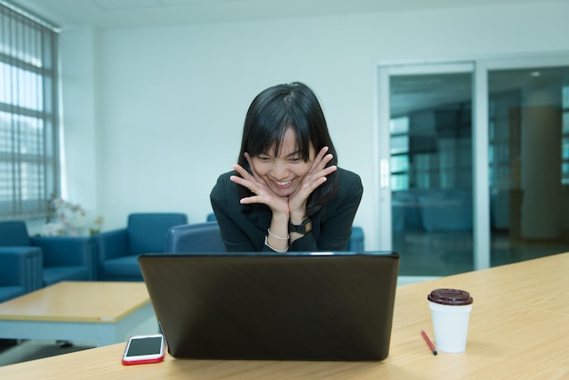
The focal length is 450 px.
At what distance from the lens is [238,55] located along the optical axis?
15.0 ft

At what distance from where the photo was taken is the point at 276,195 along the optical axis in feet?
4.33

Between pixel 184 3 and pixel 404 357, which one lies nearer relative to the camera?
pixel 404 357

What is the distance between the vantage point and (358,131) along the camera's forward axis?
4.43 meters

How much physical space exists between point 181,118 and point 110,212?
1.25 metres

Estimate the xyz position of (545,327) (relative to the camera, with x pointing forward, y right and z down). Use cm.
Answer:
(99, 57, 30)

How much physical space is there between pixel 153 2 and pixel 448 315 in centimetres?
403

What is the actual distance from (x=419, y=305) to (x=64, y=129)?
4526 millimetres

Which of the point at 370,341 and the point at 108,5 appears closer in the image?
the point at 370,341

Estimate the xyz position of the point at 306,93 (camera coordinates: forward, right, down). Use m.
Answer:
(1.26, 0.06, -0.27)

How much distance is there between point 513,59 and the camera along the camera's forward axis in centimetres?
429

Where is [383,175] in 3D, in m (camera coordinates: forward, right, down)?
(4.44, 0.97, -0.14)

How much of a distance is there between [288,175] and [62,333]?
64.8 inches

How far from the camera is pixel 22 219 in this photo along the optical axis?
13.8ft

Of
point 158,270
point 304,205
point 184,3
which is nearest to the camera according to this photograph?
point 158,270

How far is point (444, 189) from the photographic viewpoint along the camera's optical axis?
4.44m

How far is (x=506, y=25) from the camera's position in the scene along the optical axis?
4.26m

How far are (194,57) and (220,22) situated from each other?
444 millimetres

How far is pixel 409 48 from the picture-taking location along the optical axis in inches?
171

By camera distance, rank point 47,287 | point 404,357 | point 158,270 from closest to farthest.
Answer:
point 158,270
point 404,357
point 47,287

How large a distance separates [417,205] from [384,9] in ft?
6.23

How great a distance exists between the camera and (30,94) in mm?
4375

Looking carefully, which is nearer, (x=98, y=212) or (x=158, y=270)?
(x=158, y=270)
